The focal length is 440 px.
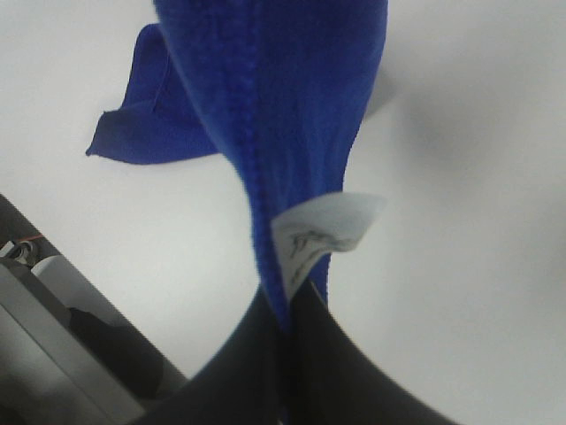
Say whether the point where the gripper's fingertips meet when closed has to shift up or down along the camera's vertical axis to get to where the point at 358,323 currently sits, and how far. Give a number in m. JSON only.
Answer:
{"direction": "down", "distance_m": 0.069}

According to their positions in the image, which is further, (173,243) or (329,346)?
(173,243)

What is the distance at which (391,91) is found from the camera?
14.39 inches

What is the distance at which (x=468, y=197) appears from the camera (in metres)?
0.350

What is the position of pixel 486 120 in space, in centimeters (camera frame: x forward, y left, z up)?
(35.4, -16.2, 6.0)

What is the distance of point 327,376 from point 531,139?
34.1 centimetres

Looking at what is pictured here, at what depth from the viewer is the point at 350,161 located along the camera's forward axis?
36.5 centimetres

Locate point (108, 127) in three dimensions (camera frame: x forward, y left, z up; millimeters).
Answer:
(383, 150, 60)

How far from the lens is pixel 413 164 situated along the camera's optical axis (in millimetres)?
358

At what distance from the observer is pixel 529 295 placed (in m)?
0.339

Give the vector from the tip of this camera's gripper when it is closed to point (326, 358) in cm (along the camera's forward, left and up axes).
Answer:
(-4.1, -0.8, 0.2)

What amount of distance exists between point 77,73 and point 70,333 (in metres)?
0.266

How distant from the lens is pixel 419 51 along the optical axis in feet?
1.200

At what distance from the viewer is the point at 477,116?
1.165 feet

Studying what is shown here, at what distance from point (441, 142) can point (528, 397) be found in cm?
20.2

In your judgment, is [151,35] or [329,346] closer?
[329,346]

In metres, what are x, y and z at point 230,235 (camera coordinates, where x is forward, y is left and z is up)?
(0.371, 0.044, -0.032)

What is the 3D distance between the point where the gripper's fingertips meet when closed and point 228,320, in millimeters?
258

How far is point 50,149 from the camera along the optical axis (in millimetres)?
399

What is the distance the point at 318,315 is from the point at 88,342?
0.473 m

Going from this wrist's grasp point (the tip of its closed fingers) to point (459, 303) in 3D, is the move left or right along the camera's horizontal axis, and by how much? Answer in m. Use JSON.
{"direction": "right", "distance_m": 0.136}

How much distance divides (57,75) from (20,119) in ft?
0.170

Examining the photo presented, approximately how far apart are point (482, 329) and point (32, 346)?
17.05 inches

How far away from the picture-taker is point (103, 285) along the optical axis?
1.248 feet

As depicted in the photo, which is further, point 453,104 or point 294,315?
point 453,104
